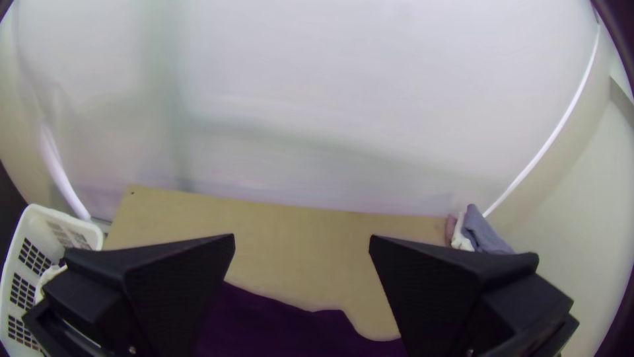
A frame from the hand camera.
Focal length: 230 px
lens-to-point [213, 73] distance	14.7 inches.
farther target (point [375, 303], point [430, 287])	Point [375, 303].
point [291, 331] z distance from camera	14.0 inches.
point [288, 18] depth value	12.2 inches.
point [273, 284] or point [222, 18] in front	Point [222, 18].
